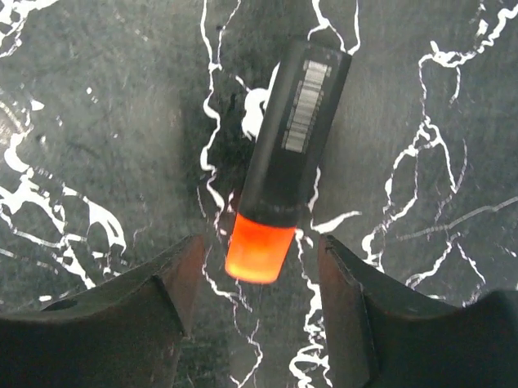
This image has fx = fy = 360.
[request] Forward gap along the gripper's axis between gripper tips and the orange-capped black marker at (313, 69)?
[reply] 3.1cm
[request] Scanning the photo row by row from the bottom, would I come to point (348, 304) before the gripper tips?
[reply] yes
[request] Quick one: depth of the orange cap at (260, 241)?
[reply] 15.4cm
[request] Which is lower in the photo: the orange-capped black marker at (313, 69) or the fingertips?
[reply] the fingertips
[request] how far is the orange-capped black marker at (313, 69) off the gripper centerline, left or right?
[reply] right: 2.1cm
